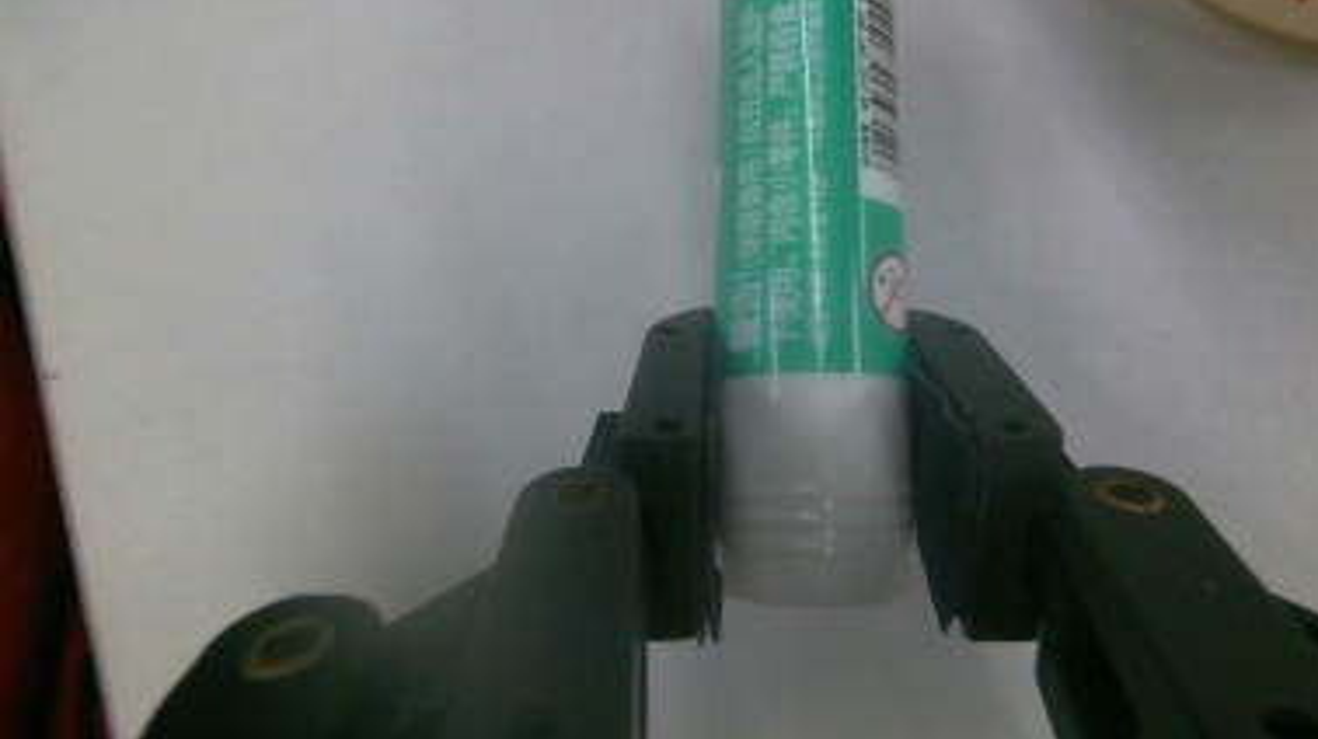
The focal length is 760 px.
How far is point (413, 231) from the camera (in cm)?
15.2
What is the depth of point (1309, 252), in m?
0.129
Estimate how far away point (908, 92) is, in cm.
14.4
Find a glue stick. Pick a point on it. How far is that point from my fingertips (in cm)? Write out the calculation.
Where the fingertips would meet: pixel (798, 367), depth ≈ 11.2 cm
Glue stick: pixel (814, 308), depth ≈ 7.5 cm
Ahead = object depth - fingertip depth = 7.5 - 11.2 = -3.7 cm
Right of the fingertips ≈ -0.1 cm
Down from the fingertips ≈ -0.8 cm
Straight-line distance = √(ahead² + right² + down²) = √((-3.7)² + (-0.1)² + (-0.8)²) = 3.8 cm
